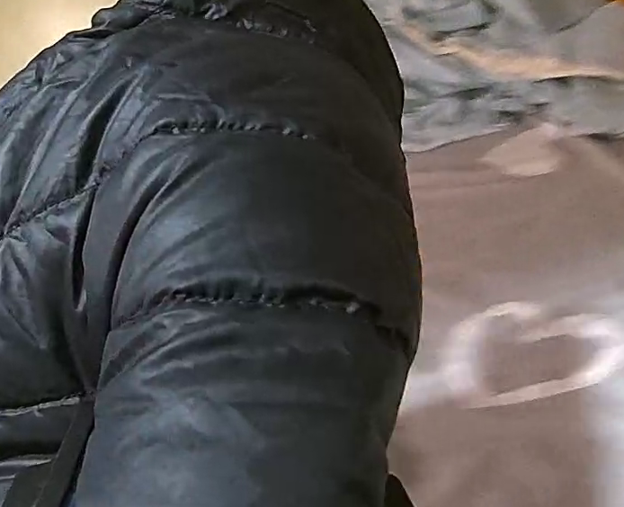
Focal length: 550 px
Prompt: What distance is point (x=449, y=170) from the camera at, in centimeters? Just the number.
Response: 68.9

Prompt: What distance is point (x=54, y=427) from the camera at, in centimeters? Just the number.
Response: 12.8

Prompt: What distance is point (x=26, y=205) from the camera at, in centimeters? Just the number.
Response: 14.2

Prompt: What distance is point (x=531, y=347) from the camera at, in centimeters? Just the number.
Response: 38.5

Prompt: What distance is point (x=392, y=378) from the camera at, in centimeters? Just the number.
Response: 9.9

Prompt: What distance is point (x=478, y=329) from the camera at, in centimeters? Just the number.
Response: 42.8

